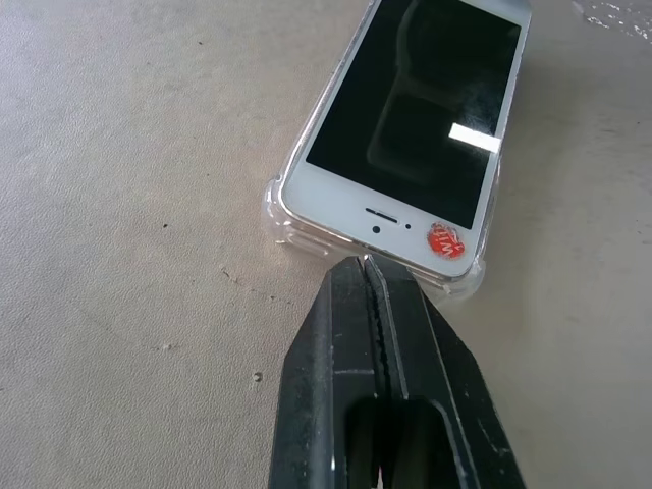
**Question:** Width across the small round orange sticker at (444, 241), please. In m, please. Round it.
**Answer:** I'd estimate 0.01 meters.

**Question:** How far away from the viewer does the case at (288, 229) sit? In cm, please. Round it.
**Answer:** Roughly 11 centimeters.

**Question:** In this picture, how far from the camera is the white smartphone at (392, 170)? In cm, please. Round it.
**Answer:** Close to 12 centimeters.

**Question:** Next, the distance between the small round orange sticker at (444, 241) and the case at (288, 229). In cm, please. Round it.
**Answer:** It comes to 4 centimeters.

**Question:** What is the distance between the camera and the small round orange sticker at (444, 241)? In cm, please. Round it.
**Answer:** Estimated at 11 centimeters.

